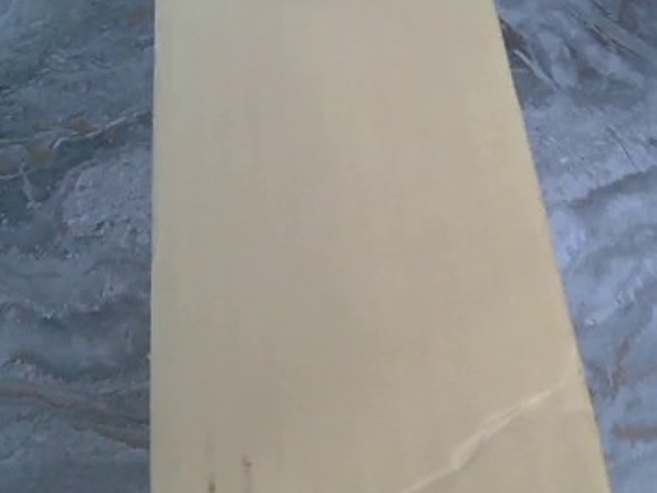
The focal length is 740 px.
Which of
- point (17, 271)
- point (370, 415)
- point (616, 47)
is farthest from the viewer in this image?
point (616, 47)

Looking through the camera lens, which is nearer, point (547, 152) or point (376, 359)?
point (376, 359)

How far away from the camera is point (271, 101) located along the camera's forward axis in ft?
0.274

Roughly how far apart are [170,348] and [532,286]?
0.117 feet

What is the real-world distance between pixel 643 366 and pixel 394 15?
0.511 feet

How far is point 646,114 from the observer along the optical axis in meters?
0.251

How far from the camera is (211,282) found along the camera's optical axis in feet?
0.242

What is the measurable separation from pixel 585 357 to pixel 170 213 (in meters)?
0.161

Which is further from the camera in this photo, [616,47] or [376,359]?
[616,47]

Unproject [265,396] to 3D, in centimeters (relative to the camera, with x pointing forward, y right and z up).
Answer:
(6.7, -0.6, -1.4)

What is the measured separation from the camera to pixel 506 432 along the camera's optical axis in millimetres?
64

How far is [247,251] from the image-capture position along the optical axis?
0.246 feet

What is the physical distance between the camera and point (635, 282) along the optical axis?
0.219m

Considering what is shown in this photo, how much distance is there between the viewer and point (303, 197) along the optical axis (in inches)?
3.04

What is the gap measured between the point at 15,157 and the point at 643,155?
201 mm

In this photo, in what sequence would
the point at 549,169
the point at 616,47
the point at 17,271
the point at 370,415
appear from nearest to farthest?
1. the point at 370,415
2. the point at 17,271
3. the point at 549,169
4. the point at 616,47

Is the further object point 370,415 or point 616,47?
point 616,47

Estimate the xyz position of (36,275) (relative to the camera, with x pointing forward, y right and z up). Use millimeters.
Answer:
(213, -83, -9)

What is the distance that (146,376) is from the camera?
0.653 feet

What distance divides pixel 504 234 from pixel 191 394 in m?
0.035

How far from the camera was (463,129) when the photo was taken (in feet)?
0.263

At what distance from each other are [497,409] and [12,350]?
0.558 ft

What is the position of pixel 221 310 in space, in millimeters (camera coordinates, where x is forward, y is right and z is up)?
(72, -10, -6)
